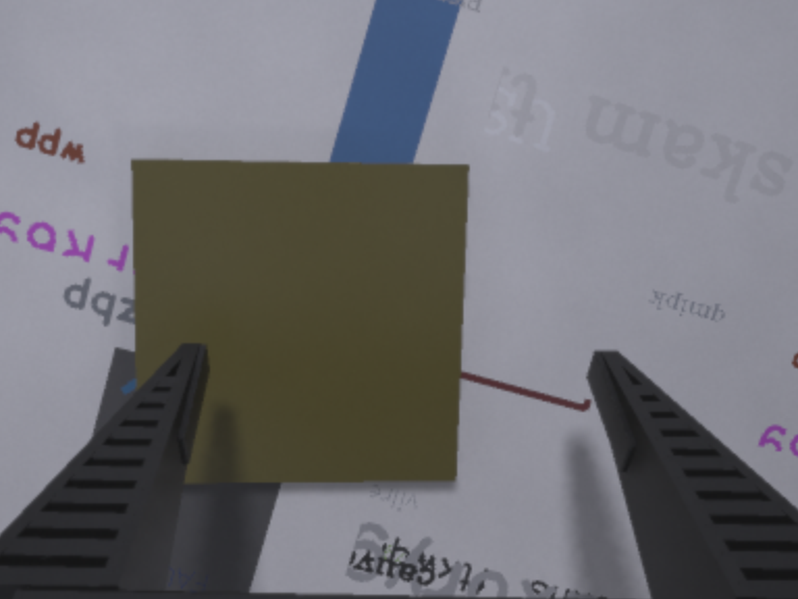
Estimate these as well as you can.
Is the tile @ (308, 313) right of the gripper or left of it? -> left
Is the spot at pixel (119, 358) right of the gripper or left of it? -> left
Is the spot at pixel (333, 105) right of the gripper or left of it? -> left
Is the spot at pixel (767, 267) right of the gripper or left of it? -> right
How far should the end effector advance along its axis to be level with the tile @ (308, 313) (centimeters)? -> approximately 1.7 centimeters
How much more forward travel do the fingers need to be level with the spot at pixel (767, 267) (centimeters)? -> approximately 3.0 centimeters
